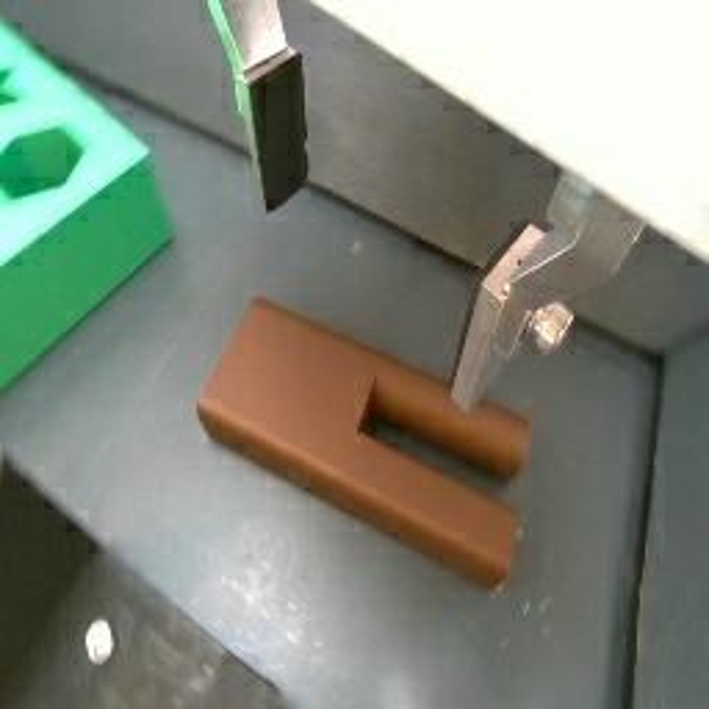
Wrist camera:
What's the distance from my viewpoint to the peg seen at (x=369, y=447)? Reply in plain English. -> The distance between the camera and the peg seen at (x=369, y=447) comes out to 19.7 cm.
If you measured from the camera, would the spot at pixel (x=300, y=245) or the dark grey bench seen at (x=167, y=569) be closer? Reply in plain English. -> Of the spot at pixel (x=300, y=245) and the dark grey bench seen at (x=167, y=569), the shallower in depth is the dark grey bench seen at (x=167, y=569).
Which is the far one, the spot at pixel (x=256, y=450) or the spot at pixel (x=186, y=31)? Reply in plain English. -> Out of the spot at pixel (x=256, y=450) and the spot at pixel (x=186, y=31), the one further from the camera is the spot at pixel (x=186, y=31).
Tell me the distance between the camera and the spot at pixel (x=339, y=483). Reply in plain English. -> The image puts the spot at pixel (x=339, y=483) at a depth of 19.1 cm.
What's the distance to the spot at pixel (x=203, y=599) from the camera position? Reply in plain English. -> The image puts the spot at pixel (x=203, y=599) at a depth of 19.0 cm.
